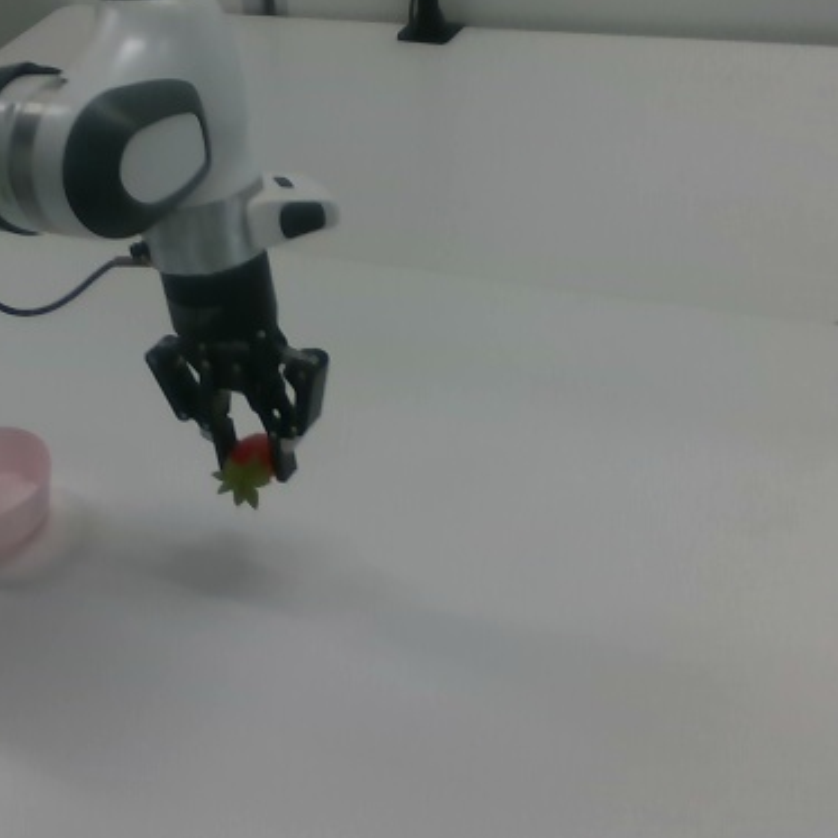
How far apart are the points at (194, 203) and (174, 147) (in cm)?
7.0
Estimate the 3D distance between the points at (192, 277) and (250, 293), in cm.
4.2
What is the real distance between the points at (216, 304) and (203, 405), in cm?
10.2
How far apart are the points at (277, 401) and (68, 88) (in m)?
0.283
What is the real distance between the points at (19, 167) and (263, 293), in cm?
20.3
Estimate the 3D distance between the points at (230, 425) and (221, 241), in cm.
17.9
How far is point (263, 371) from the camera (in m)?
0.931
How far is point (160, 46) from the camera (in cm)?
80.8
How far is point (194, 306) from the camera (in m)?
0.900
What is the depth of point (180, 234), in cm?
86.8
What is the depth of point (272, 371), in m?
0.931
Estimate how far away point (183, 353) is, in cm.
96.1
